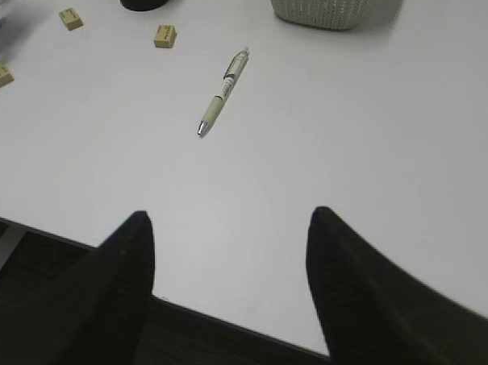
Gripper aimed at the pen @ (x=239, y=60), within 15 millimetres? -> No.
what's the in-plane offset to the eraser @ (x=166, y=34) from the tool tip's line
I need it in mm. -> Left by 75 millimetres / up by 6 millimetres.
The basket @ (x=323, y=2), left of the hand or right of it? -> Right.
Find how much the basket is above or below the end effector axis, per the wrist camera. I need it in mm. -> Up by 45 millimetres.
If the end effector travels 200 millimetres straight along where it's pointed, does it stop short of the eraser @ (x=166, y=34)? -> Yes.
What advance is still needed to bring the fingertips level with the basket? I need it in mm. -> 398 millimetres.
What advance is still needed to bring the fingertips level with the pen @ (x=239, y=60)? I need it in mm. -> 384 millimetres.
